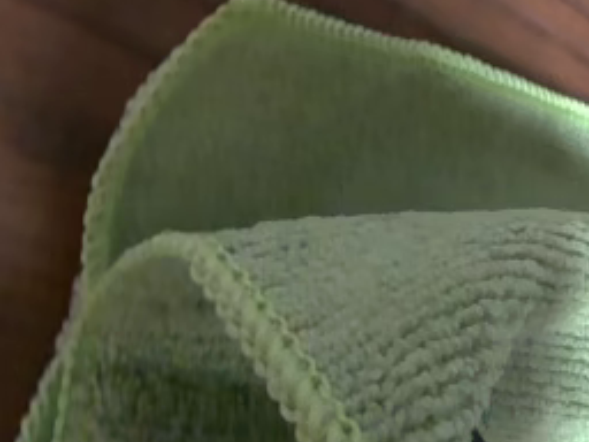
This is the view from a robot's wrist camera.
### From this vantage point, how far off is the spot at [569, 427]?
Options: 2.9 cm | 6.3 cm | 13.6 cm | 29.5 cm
13.6 cm

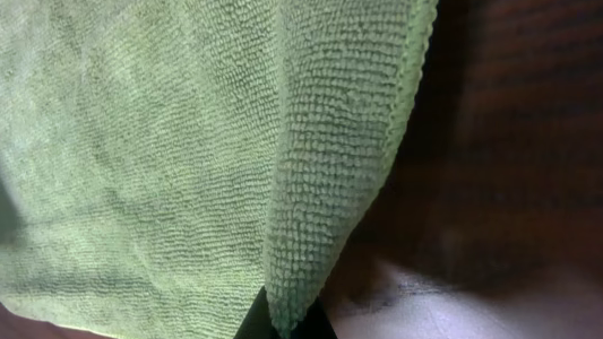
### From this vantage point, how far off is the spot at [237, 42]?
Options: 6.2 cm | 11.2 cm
11.2 cm

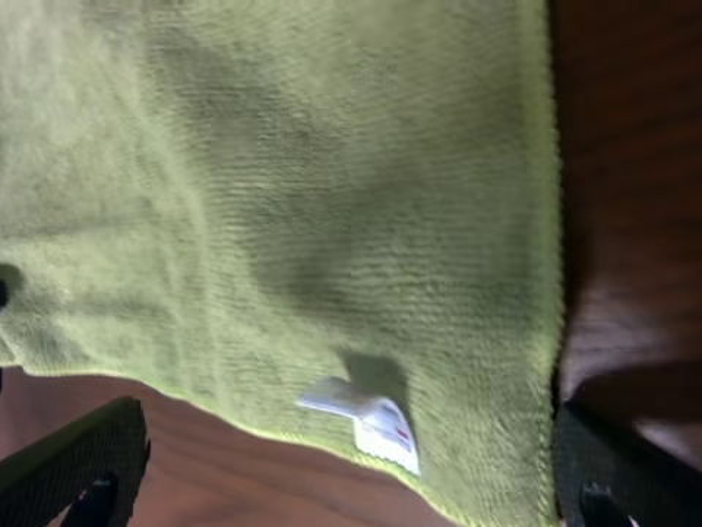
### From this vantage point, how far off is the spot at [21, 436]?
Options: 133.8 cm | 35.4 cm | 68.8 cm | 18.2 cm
35.4 cm

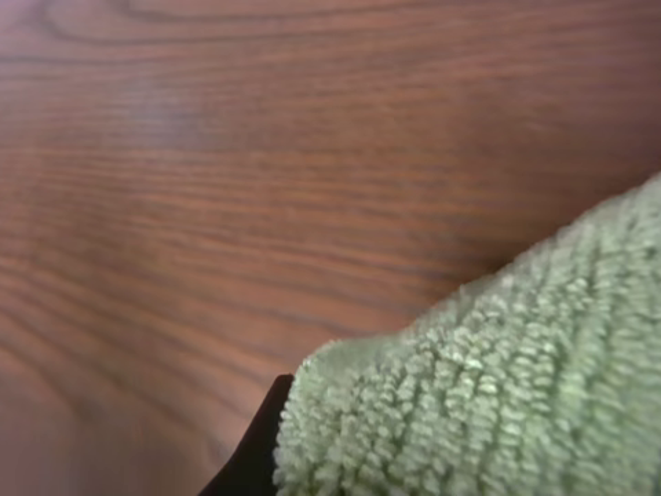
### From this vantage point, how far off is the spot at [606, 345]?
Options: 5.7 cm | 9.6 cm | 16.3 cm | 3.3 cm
9.6 cm

